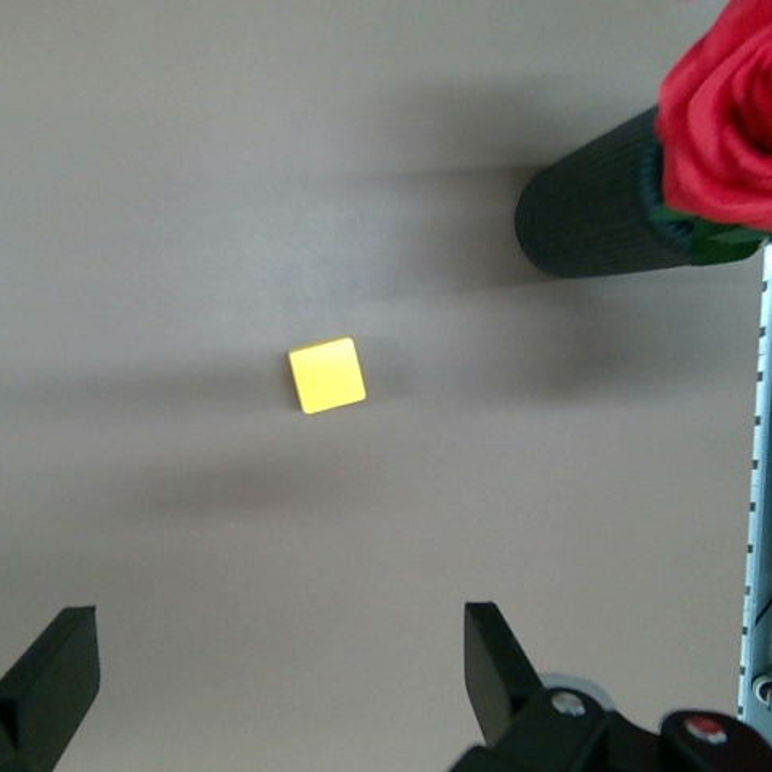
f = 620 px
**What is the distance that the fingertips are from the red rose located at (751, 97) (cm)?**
27.6cm.

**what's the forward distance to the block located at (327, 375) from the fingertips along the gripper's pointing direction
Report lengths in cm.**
32.1cm.

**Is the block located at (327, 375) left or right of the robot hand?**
Right.

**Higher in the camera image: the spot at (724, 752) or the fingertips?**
The fingertips.

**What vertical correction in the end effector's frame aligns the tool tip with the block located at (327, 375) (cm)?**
Up by 3.3cm.

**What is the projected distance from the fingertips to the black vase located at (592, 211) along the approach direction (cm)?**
24.5cm.

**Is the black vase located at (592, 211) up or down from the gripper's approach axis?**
Up.

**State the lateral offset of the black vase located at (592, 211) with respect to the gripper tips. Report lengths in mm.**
Right by 184mm.

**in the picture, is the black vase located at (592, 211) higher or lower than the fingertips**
Higher.

